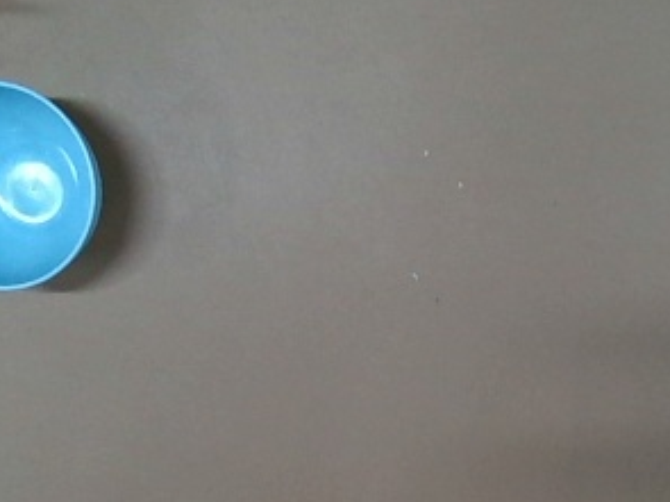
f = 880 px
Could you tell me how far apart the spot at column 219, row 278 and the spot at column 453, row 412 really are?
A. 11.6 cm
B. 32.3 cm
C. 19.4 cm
C
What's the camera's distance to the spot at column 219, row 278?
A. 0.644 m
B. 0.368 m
A
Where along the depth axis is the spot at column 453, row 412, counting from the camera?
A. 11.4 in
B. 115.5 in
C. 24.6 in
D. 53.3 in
C
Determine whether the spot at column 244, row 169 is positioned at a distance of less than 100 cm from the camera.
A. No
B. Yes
B
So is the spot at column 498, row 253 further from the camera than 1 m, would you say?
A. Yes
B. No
B
